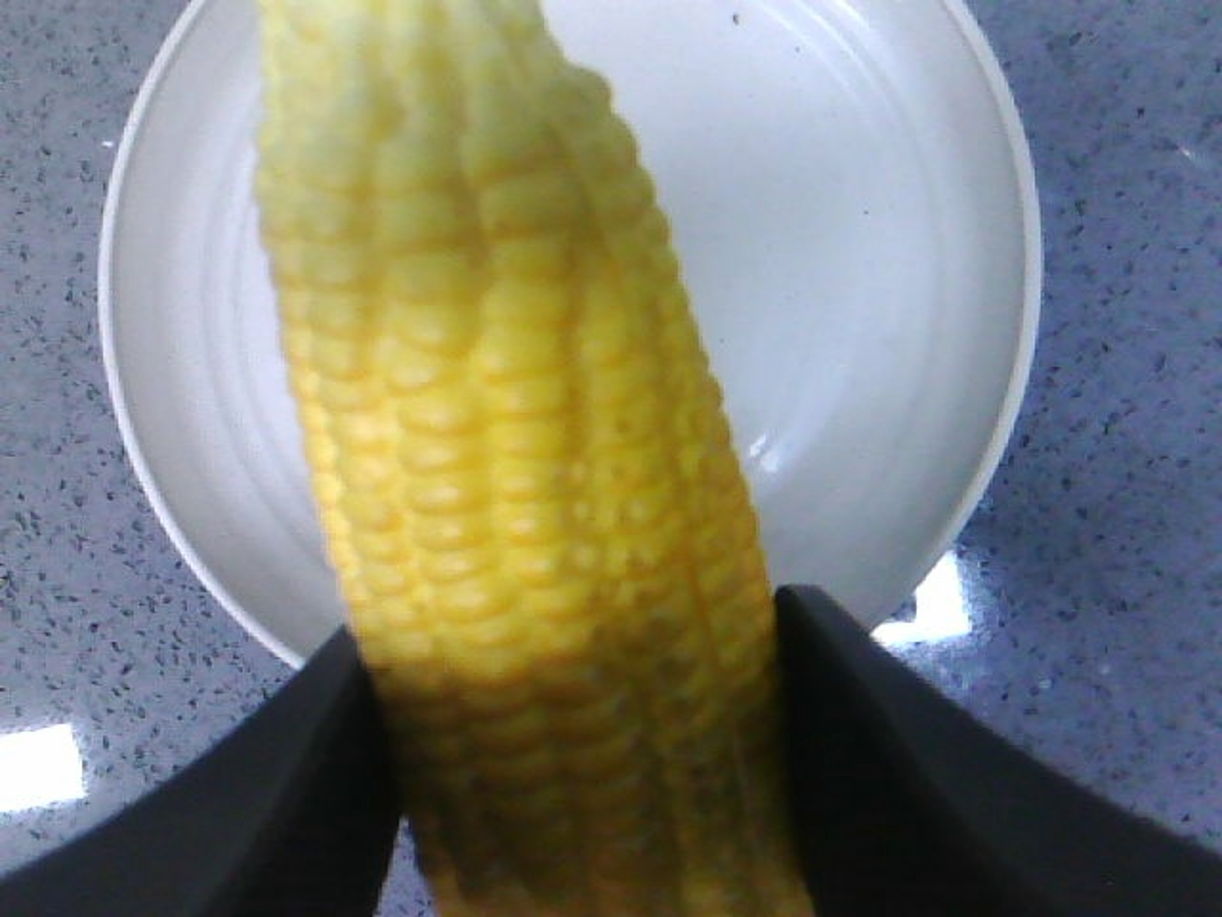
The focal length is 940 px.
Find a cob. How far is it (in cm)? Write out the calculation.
Position in the image: (537, 511)
Edges: (318, 503), (723, 416)
Apparent span = √((723 - 318)² + (503 - 416)²) = 414 px
Physical span ≈ 4.2 cm
Depth = focal length × physical span / apparent span = 940 × 4.2 / 414 = 9.5 cm
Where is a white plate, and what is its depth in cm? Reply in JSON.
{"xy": [833, 144], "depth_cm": 20.6}
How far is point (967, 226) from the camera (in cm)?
19.3
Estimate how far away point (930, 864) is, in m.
0.069
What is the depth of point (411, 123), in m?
0.082
